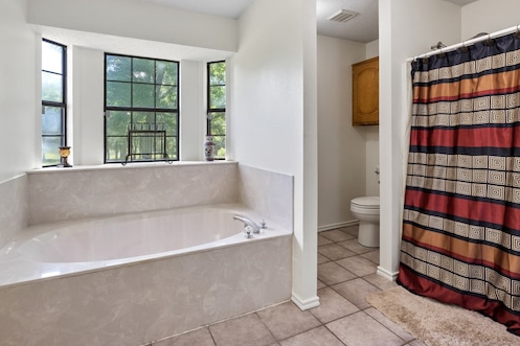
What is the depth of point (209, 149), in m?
3.064
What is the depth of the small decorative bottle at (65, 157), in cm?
250.8
